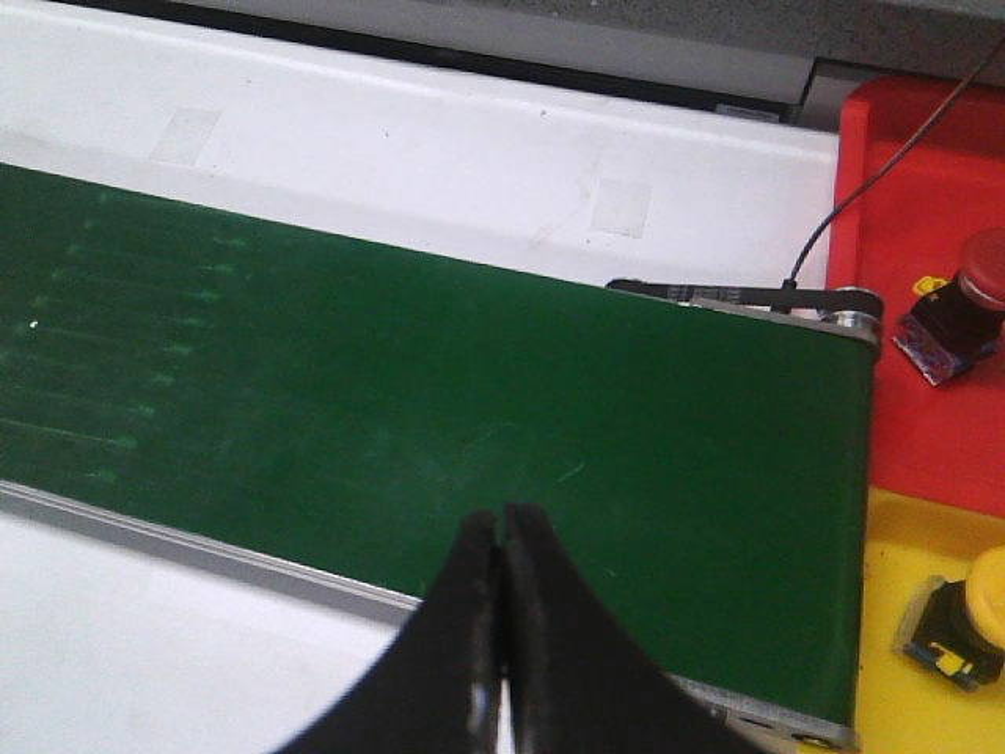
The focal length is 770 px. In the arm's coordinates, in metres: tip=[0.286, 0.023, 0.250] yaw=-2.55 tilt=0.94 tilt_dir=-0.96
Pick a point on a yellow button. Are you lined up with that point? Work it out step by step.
Yellow button: at (985, 581)
Spot straight below the gripper: (529, 731)
Gap right in the picture ≈ 0.157 m
Gap up in the picture ≈ 0.044 m
Picture right, in the arm's axes = (cos(yaw), sin(yaw)) = (cos(-2.55), sin(-2.55)) = (-0.830, -0.558)
Picture up, in the arm's axes = (-sin(yaw), cos(yaw)) = (0.558, -0.830)
Move = gap right × picture right + gap up × picture up = 0.157 × (-0.830, -0.558) + 0.044 × (0.558, -0.830) = (-0.106, -0.124) m
Goal = tip + move = (0.286, 0.023) + (-0.106, -0.124) = (0.180, -0.101) m
Length of the move = √((-0.106)² + (-0.124)²) = 0.163 m
Lined up (within 0.02 m)? 0.163 ≥ 0.02, so no
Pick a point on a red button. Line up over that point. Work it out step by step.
Red button: at (982, 263)
Spot straight below the gripper: (529, 731)
Gap right in the picture ≈ 0.197 m
Gap up in the picture ≈ 0.176 m
Picture right, in the arm's axes = (cos(yaw), sin(yaw)) = (cos(-2.55), sin(-2.55)) = (-0.830, -0.558)
Picture up, in the arm's axes = (-sin(yaw), cos(yaw)) = (0.558, -0.830)
Move = gap right × picture right + gap up × picture up = 0.197 × (-0.830, -0.558) + 0.176 × (0.558, -0.830) = (-0.065, -0.256) m
Goal = tip + move = (0.286, 0.023) + (-0.065, -0.256) = (0.221, -0.233) m
Length of the move = √((-0.065)² + (-0.256)²) = 0.264 m
Lined up before moving (within 0.02 m)? 0.264 ≥ 0.02, so no
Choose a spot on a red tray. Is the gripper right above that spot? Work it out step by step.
Red tray: at (936, 435)
Spot straight below the gripper: (529, 731)
Gap right in the picture ≈ 0.197 m
Gap up in the picture ≈ 0.134 m
Picture right, in the arm's axes = (cos(yaw), sin(yaw)) = (cos(-2.55), sin(-2.55)) = (-0.830, -0.558)
Picture up, in the arm's axes = (-sin(yaw), cos(yaw)) = (0.558, -0.830)
Move = gap right × picture right + gap up × picture up = 0.197 × (-0.830, -0.558) + 0.134 × (0.558, -0.830) = (-0.089, -0.221) m
Goal = tip + move = (0.286, 0.023) + (-0.089, -0.221) = (0.197, -0.198) m
Length of the move = √((-0.089)² + (-0.221)²) = 0.238 m
Lined up (within 0.02 m)? 0.238 ≥ 0.02, so no
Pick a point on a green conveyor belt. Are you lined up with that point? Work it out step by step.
Green conveyor belt: at (285, 391)
Spot straight below the gripper: (529, 731)
Gap right in the picture ≈ -0.097 m
Gap up in the picture ≈ 0.127 m
Picture right, in the arm's axes = (cos(yaw), sin(yaw)) = (cos(-2.55), sin(-2.55)) = (-0.830, -0.558)
Picture up, in the arm's axes = (-sin(yaw), cos(yaw)) = (0.558, -0.830)
Move = gap right × picture right + gap up × picture up = -0.097 × (-0.830, -0.558) + 0.127 × (0.558, -0.830) = (0.151, -0.051) m
Goal = tip + move = (0.286, 0.023) + (0.151, -0.051) = (0.437, -0.028) m
Length of the move = √(0.151² + (-0.051)²) = 0.159 m
Lined up (within 0.02 m)? 0.159 ≥ 0.02, so no
